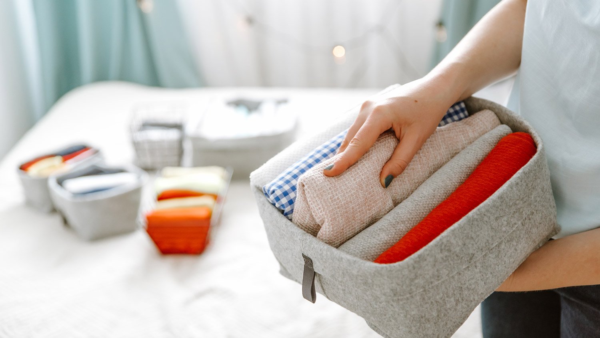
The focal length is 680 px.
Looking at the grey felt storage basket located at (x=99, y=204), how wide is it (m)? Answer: 0.17
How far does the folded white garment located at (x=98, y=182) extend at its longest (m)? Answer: 0.16
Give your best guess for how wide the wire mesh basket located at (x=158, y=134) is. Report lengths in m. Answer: 0.16
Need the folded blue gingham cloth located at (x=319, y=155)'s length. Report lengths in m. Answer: 0.31
